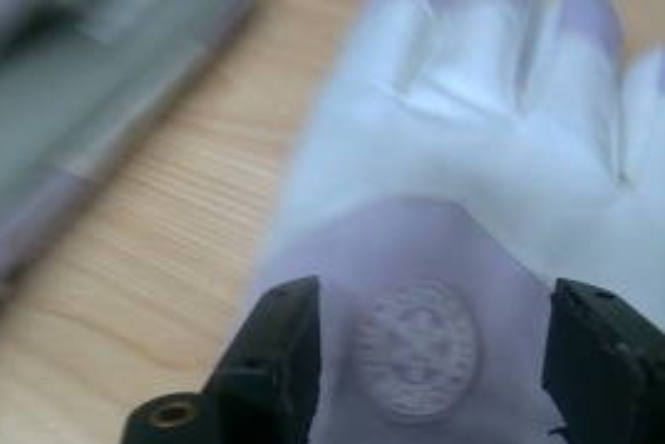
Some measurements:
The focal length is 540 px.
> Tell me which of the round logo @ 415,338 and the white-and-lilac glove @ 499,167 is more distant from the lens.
the white-and-lilac glove
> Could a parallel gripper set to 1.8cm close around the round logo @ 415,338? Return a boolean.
false
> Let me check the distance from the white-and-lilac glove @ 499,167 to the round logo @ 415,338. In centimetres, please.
roughly 5.9cm
